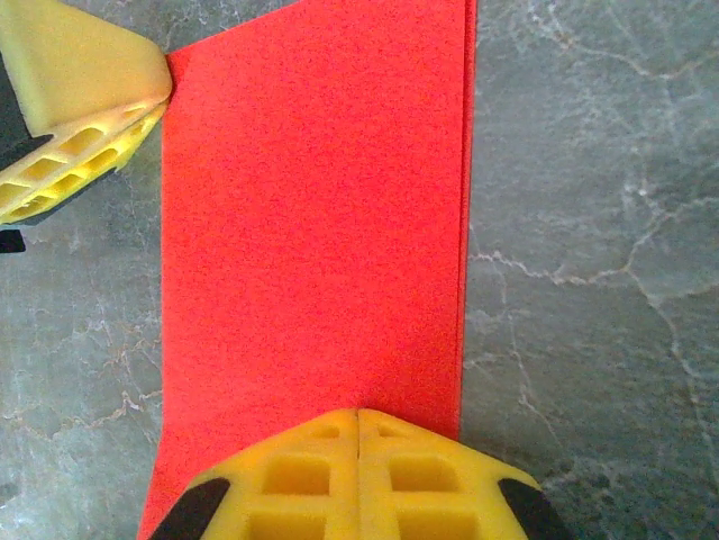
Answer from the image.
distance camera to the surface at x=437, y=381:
8.2 cm.
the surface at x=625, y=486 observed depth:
6.5 cm.
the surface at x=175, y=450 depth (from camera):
13.3 cm.
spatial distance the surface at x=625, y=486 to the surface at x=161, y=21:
15.7 cm.
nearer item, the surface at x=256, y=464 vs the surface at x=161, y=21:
The surface at x=256, y=464.
